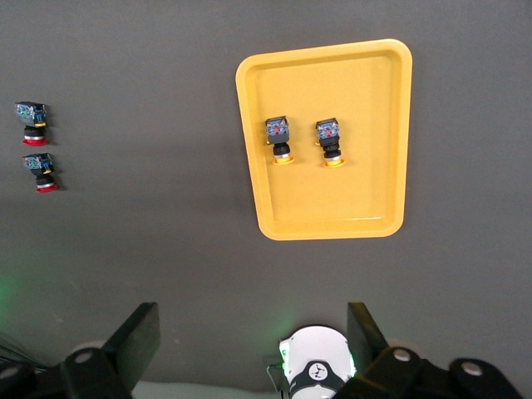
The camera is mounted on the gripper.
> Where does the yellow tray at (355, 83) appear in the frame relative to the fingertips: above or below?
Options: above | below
above
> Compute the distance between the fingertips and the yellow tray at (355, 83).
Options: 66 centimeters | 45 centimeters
45 centimeters
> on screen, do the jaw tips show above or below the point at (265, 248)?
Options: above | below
below
